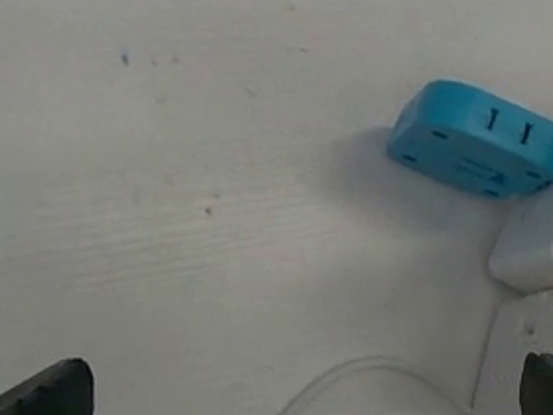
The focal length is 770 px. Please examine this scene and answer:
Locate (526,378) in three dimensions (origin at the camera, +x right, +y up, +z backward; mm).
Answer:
(46, -31, -136)

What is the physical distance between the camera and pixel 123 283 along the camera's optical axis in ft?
0.902

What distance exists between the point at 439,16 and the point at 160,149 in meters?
0.134

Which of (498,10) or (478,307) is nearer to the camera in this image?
(478,307)

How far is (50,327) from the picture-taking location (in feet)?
0.873

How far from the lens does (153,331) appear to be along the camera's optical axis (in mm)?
274

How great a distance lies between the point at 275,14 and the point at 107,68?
69 mm

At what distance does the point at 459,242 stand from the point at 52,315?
159 mm

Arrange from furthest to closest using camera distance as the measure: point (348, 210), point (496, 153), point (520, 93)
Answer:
1. point (520, 93)
2. point (348, 210)
3. point (496, 153)

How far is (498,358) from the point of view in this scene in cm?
28.9

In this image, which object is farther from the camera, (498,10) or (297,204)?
(498,10)

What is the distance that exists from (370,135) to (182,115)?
0.245ft

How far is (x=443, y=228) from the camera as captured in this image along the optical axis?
311mm

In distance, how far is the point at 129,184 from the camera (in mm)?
282

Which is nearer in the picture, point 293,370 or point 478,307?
point 293,370

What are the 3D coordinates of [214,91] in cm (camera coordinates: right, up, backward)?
(-2.3, 4.3, -29.6)

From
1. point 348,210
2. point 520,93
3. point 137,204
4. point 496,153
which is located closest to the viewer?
point 496,153

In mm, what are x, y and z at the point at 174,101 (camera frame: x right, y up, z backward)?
(-37, 39, -292)

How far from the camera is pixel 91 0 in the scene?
29.1cm

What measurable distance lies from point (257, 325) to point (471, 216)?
101 mm

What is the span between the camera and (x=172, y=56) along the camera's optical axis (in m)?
0.295

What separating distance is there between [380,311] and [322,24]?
11.7 cm

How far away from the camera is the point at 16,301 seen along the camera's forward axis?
0.265 m
